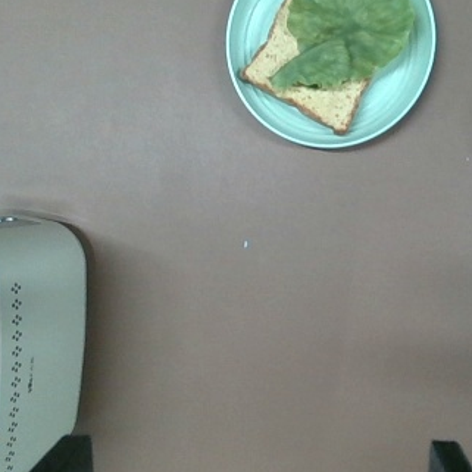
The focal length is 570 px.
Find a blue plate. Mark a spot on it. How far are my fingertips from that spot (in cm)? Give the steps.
Where the fingertips would meet: at (261, 471), depth ≈ 16.4 cm
Blue plate: at (396, 88), depth ≈ 55.4 cm
Ahead = object depth - fingertip depth = 55.4 - 16.4 = 39.0 cm
Right of the fingertips ≈ 10.7 cm
Down from the fingertips ≈ -22.5 cm
Total distance = √(ahead² + right² + down²) = √(39.0² + 10.7² + (-22.5)²) = 46.3 cm
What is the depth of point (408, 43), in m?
0.547
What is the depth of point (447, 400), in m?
0.587
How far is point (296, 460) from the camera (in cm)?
60.8
